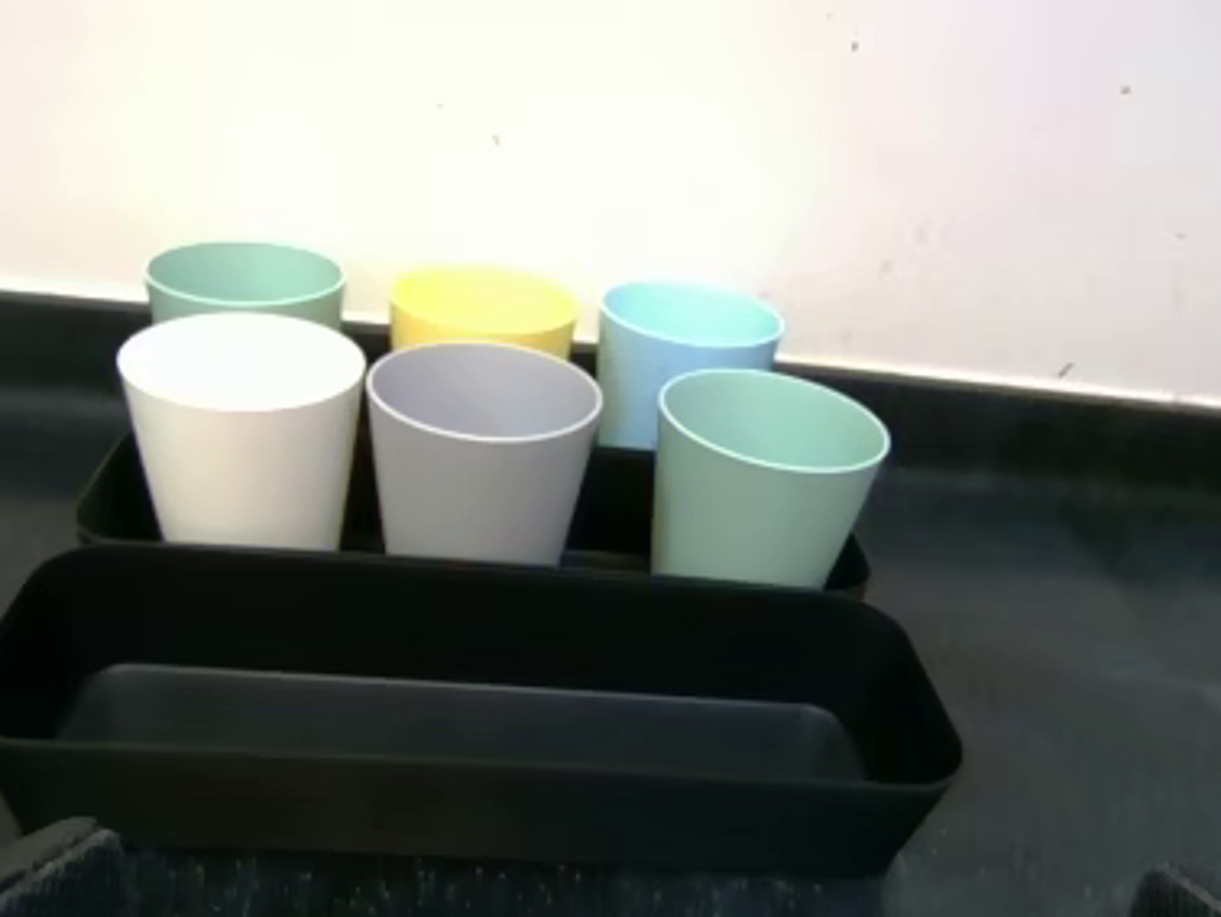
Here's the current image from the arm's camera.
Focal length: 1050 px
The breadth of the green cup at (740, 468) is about 6.6 cm.
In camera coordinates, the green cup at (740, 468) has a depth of 31.9 cm.
